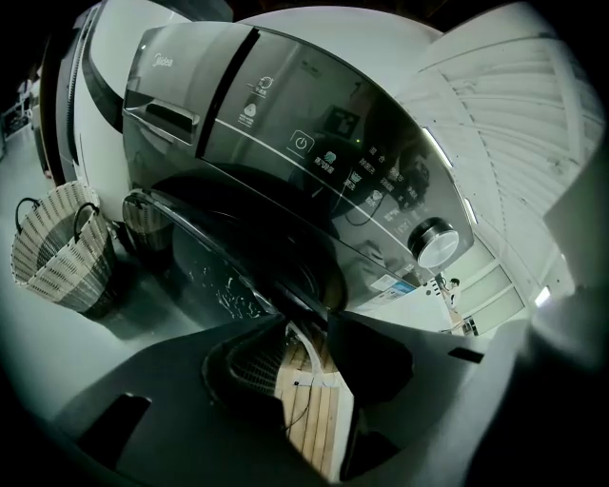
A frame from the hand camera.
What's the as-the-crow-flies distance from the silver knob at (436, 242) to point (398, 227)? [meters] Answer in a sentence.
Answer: The Euclidean distance from the silver knob at (436, 242) to point (398, 227) measures 0.053 meters.
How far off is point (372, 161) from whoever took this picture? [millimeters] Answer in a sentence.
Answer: Looking through the camera, point (372, 161) is about 106 millimeters away.
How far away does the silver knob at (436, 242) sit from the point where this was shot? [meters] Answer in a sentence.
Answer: Relative to the camera, the silver knob at (436, 242) sits at a depth of 0.135 meters.
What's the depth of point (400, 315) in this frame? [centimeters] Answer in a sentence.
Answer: The range from the camera to point (400, 315) is 191.0 centimeters.
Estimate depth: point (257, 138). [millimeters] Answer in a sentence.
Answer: Point (257, 138) is at a depth of 104 millimeters.
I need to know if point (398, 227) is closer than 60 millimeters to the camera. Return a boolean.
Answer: false
